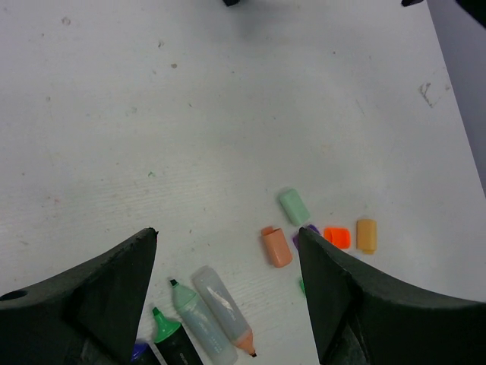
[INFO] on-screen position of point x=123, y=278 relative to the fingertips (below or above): below
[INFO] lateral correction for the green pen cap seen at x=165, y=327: left
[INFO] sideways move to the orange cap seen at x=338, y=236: right by 0.122 m
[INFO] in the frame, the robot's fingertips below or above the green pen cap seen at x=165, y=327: above
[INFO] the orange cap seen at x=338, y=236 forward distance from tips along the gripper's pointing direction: 0.116 m
